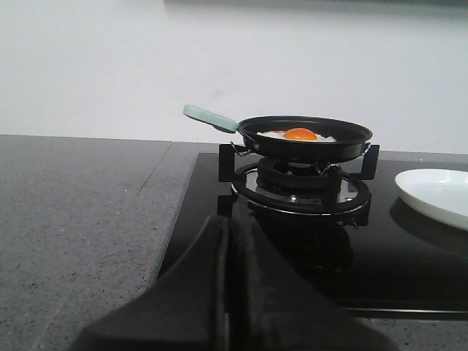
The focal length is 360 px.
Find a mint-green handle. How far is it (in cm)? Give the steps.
Location: (223, 123)
Endpoints: (184, 107), (236, 128)
Size in pixels = √((236 − 184)² + (128 − 107)²) = 56 px
True size ≈ 6.3 cm
Depth = focal length × true size / size in pixels = 360 × 6.3 / 56 = 40.5 cm
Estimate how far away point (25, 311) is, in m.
0.25
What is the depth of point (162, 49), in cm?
69.4
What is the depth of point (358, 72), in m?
0.71
